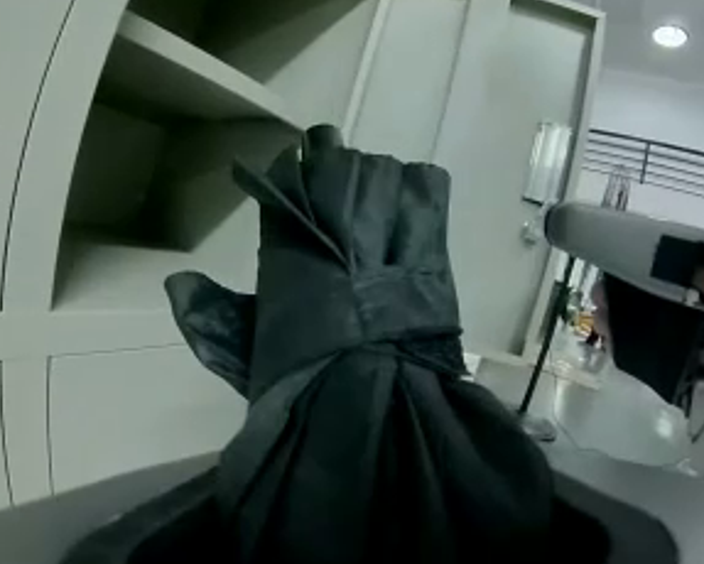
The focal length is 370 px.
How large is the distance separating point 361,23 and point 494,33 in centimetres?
15.7

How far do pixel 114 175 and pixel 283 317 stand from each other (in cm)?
61.0

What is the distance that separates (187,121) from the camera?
553mm

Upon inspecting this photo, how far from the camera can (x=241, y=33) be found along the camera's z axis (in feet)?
1.653

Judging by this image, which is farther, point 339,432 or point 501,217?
point 501,217

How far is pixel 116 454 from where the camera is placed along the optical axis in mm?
264

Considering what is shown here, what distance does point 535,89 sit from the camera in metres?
0.344

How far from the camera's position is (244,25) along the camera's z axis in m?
0.503

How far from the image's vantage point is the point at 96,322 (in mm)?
224

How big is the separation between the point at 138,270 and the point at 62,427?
6.80 inches

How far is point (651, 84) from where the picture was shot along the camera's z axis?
13.903 ft

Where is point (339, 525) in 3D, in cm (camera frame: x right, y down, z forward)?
(-0.3, 5.5, 7.6)

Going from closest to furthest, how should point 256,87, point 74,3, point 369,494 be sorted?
point 369,494 < point 74,3 < point 256,87

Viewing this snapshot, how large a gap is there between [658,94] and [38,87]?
269.70 inches

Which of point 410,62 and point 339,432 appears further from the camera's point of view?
point 410,62

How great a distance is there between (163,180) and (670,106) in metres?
6.677

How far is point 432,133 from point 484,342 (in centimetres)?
22.9

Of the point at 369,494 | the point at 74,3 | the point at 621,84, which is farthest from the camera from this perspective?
the point at 621,84

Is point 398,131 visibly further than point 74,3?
Yes

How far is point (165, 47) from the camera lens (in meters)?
0.245

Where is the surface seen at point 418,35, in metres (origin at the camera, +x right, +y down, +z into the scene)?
(0.075, -0.278, 0.362)

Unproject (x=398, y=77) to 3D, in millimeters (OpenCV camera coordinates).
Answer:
(52, -227, 372)

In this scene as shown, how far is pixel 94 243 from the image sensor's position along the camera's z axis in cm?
39.2
